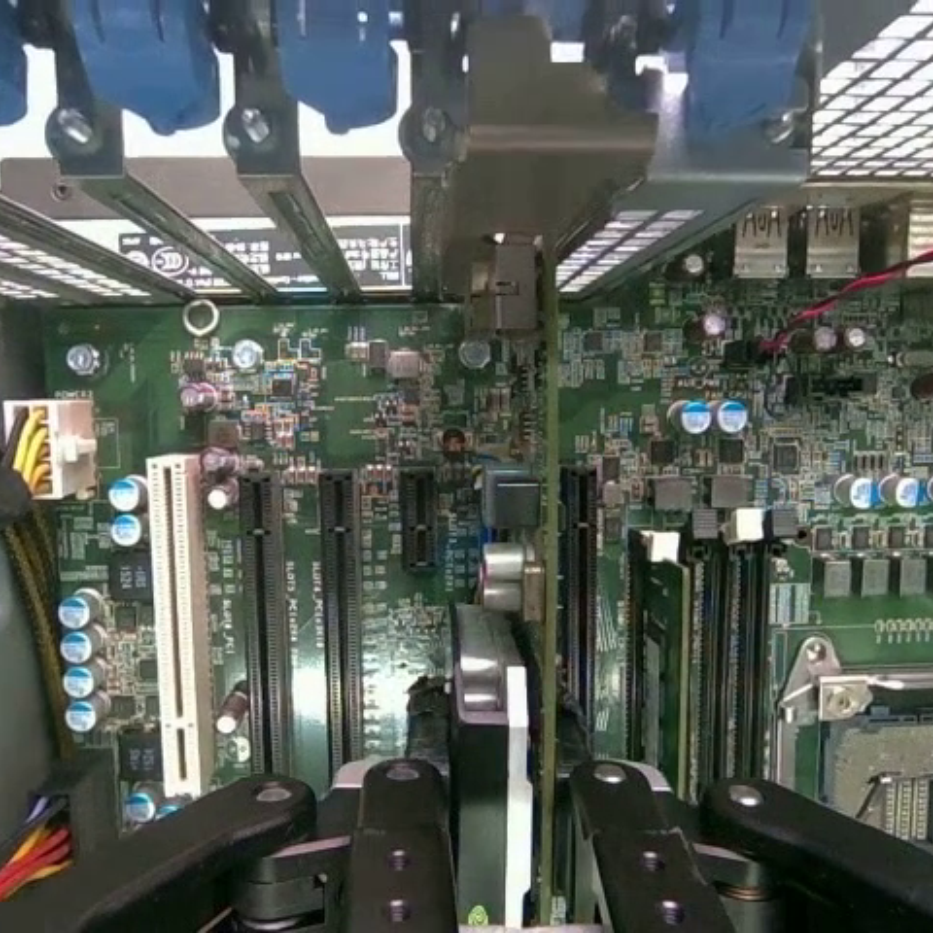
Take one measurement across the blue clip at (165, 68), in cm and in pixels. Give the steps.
Physical size ≈ 1.3 cm
Edges: (84, 68), (218, 68)
Size in pixels = 218 − 84 = 134 px
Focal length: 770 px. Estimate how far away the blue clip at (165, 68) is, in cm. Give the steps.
Distance = focal length × physical size / size in pixels = 770 × 1.3 / 134 = 7.5 cm
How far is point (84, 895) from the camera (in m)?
0.08
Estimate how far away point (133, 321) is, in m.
0.19
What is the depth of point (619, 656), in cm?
20.6
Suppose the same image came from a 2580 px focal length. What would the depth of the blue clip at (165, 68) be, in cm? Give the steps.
Distance = focal length × physical size / size in pixels = 2580 × 1.3 / 134 = 25.0 cm
